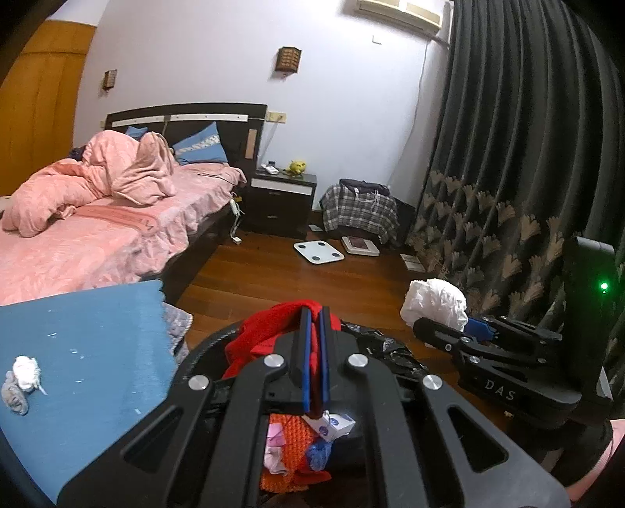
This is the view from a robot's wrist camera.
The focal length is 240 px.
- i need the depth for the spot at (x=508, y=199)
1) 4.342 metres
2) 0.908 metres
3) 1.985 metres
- 2)
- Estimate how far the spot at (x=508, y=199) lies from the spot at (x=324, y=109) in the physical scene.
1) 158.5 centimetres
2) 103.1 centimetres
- 1)
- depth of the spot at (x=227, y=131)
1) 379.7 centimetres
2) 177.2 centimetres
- 2)
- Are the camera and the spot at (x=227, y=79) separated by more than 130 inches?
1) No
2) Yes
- 1)
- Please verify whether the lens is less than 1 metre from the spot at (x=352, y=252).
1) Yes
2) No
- 2)
